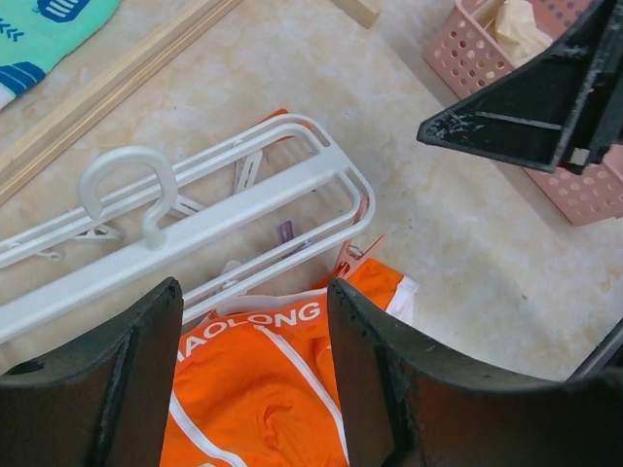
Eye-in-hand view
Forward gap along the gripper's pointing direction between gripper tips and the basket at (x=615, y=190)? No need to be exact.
Around 0.22 m forward.
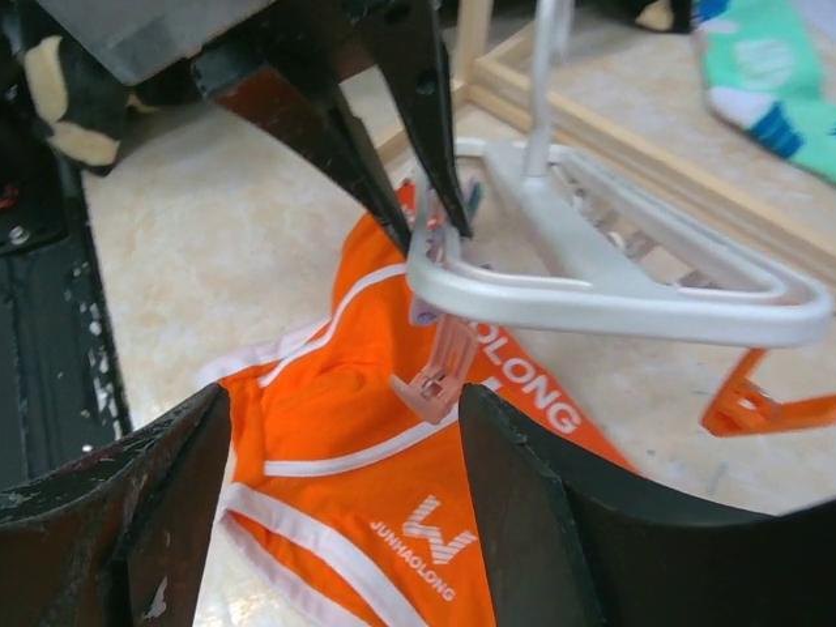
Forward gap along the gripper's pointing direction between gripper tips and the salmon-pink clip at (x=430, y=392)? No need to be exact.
Around 0.03 m forward.
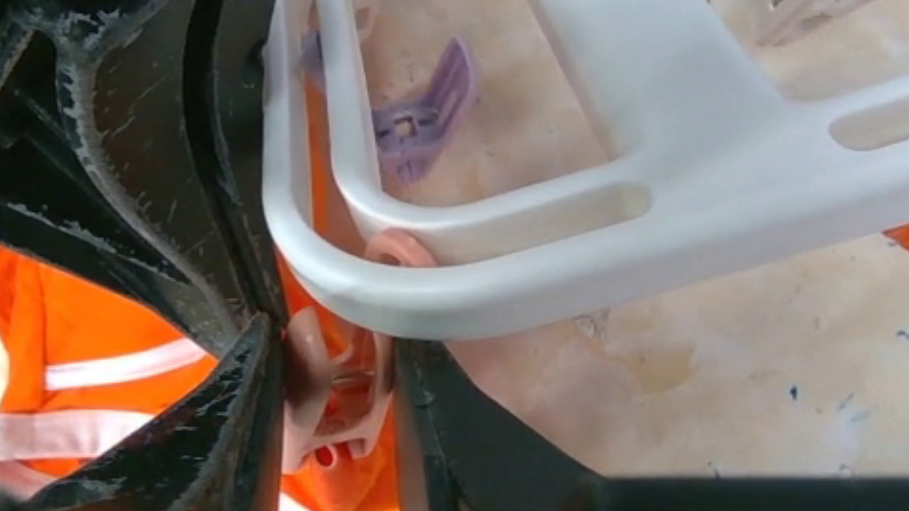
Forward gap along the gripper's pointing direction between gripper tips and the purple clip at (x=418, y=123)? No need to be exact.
Around 0.14 m forward.
